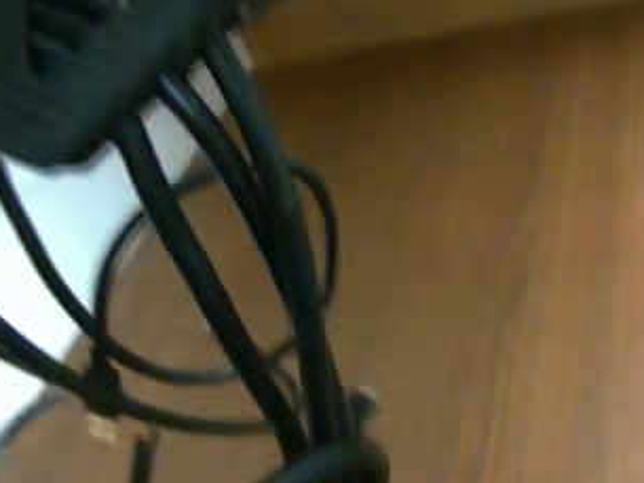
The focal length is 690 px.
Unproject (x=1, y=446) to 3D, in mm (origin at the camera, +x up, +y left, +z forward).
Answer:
(-176, 274, 587)

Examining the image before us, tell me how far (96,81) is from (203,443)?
0.44 m

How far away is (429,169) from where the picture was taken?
26.25 inches

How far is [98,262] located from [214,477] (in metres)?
0.30

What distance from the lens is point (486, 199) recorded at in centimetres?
60.4

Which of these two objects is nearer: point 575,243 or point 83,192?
point 575,243

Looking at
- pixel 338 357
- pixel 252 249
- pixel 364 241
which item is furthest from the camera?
pixel 252 249

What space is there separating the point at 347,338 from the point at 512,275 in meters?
0.14

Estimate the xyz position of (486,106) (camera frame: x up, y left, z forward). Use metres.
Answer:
(0.139, -0.171, 0.713)

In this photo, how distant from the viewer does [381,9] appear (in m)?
0.88

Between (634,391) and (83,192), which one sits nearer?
(634,391)

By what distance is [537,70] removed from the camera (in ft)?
2.38

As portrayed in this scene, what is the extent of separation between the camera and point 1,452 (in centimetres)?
58.6

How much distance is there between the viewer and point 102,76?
0.381 ft

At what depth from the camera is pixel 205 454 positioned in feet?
1.66

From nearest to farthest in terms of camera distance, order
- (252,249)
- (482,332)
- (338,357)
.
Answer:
(482,332) → (338,357) → (252,249)

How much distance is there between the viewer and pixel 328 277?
1.966ft

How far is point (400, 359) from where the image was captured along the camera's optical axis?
0.50 meters

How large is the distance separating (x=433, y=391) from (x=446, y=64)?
46.2 centimetres

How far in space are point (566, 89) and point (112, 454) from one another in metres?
0.54

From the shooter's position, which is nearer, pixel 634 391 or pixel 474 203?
pixel 634 391

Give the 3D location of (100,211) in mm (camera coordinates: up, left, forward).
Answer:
(29, 224, 714)

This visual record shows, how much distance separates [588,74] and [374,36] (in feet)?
1.02
